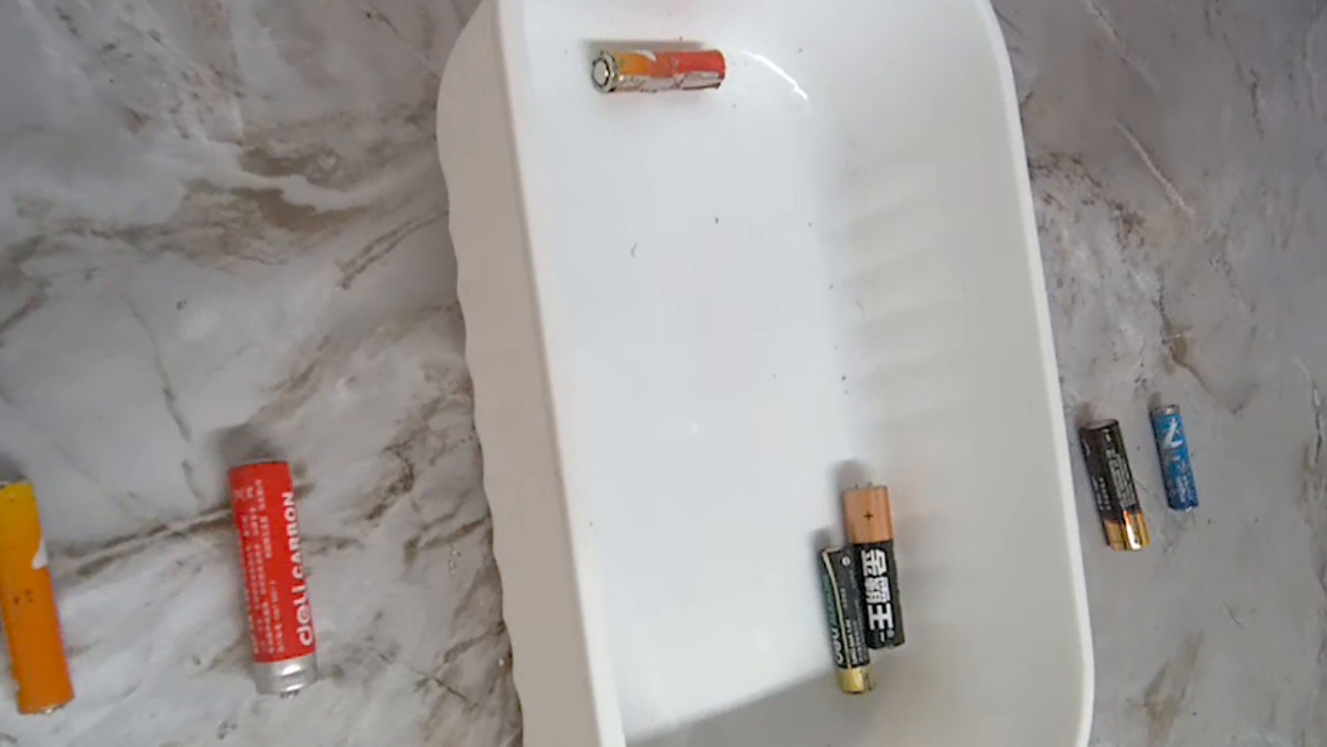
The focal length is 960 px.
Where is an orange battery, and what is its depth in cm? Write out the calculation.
Location: (9, 507)
Opposite edges: (4, 485), (47, 710)
Size in pixels = √((47 - 4)² + (710 - 485)²) = 229 px
Real size ≈ 4.3 cm
Depth = focal length · real size / size in pixels = 960 · 4.3 / 229 = 18.0 cm
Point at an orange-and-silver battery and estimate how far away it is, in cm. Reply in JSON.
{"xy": [637, 66], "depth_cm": 27.9}
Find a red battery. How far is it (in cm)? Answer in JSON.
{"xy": [266, 507], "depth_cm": 21.2}
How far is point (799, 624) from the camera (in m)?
0.302
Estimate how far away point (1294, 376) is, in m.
0.493
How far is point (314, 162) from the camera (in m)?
0.236
